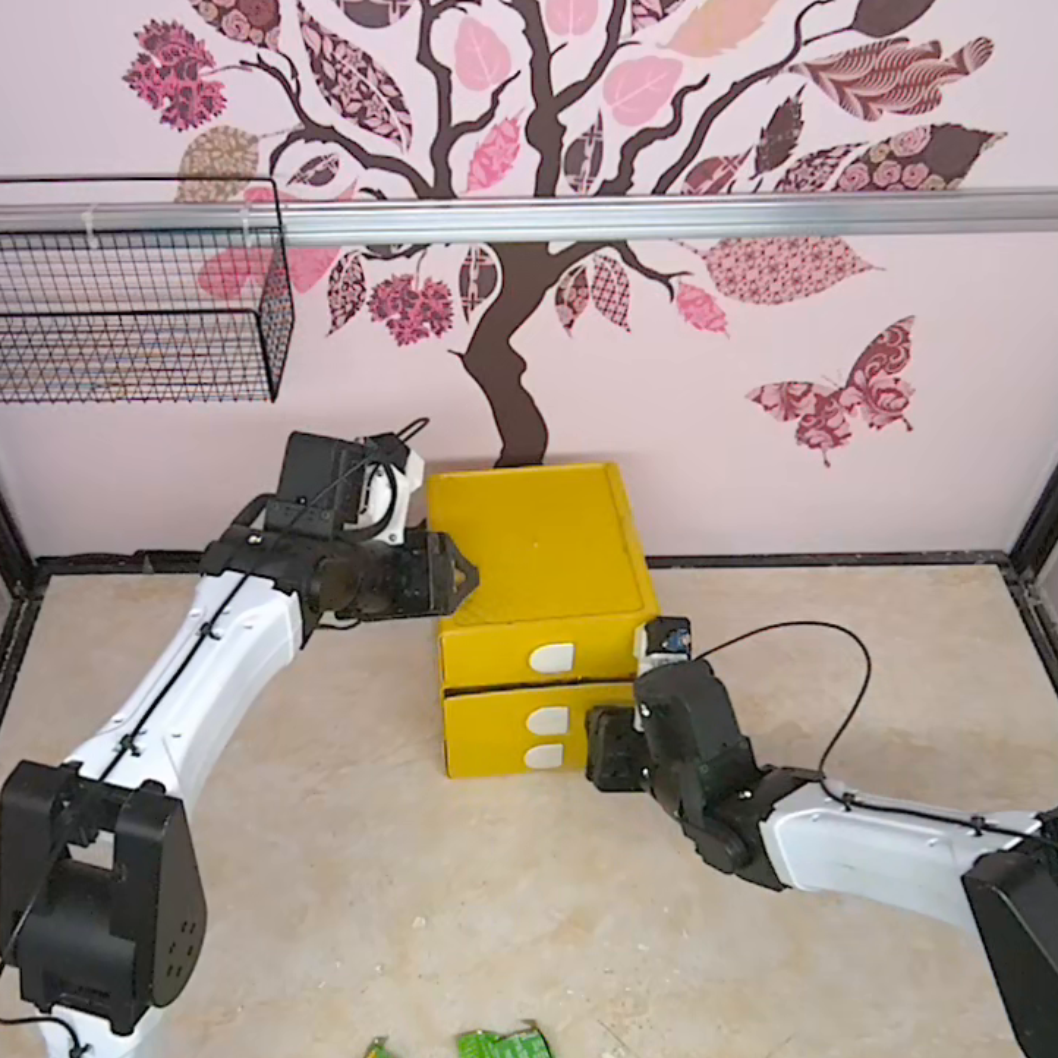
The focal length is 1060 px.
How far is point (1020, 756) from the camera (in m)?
1.066
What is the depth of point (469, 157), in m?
0.939
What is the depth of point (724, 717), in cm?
74.5
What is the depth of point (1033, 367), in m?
1.109
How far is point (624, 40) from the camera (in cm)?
86.1
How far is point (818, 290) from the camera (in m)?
1.026
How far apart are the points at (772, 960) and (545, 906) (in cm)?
20.4
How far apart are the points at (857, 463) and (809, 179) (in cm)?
33.9
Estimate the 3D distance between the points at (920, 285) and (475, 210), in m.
0.435
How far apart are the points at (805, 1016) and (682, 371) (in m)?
0.638
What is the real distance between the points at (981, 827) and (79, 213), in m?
0.850
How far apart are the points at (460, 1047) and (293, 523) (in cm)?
45.1
